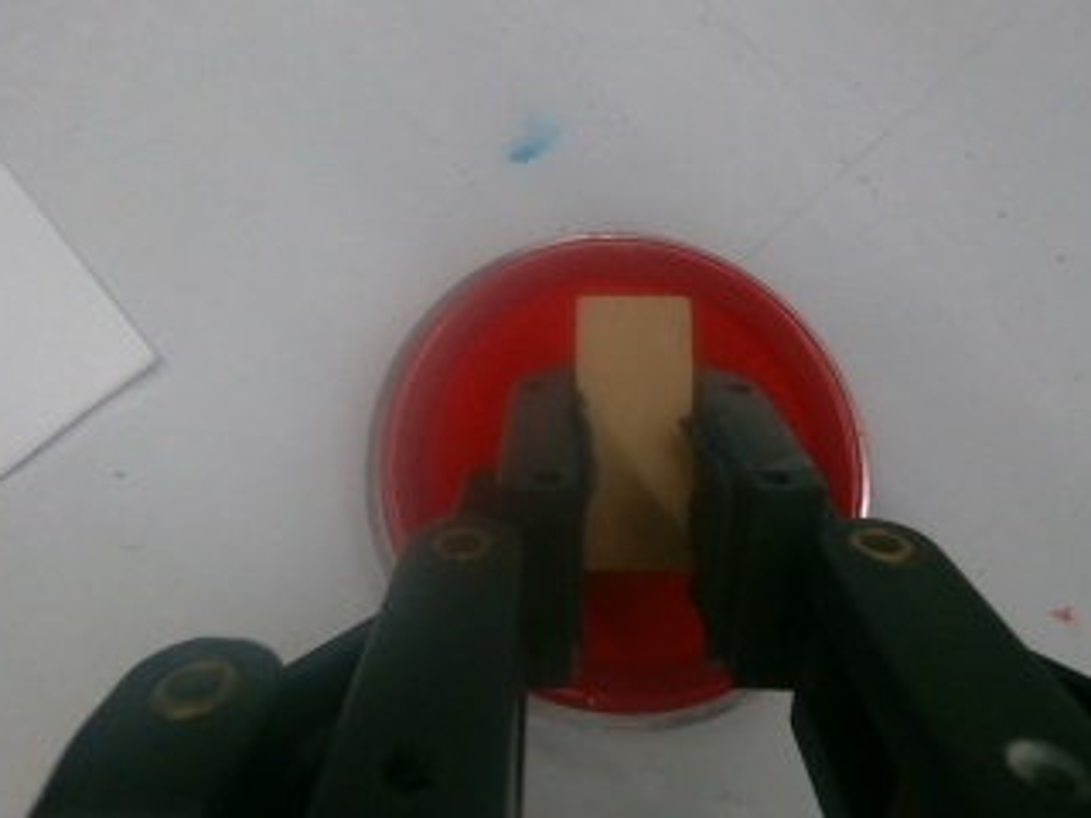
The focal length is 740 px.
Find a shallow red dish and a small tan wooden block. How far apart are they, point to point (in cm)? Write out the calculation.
Shallow red dish: at (496, 332), depth ≈ 12.3 cm
Small tan wooden block: at (632, 332), depth ≈ 9.4 cm
Gap in the image plane ≈ 2.0 cm
Depth gap = 12.3 − 9.4 = 2.9 cm
Distance = √(gap in the image plane² + depth gap²) = √(2.0² + 2.9²) = 3.5 cm
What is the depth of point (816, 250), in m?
0.145
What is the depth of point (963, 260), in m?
0.146
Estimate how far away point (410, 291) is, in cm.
13.7
